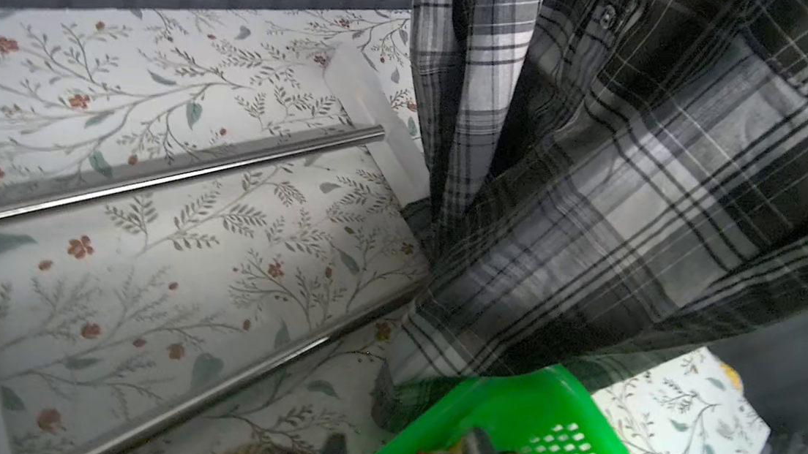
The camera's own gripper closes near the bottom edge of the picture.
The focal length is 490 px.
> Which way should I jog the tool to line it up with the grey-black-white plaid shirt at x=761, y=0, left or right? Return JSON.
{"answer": "right"}
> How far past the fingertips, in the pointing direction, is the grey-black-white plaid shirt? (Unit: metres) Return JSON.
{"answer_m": 0.168}
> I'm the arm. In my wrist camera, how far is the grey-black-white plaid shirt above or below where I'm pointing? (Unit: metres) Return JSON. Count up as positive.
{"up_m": 0.054}
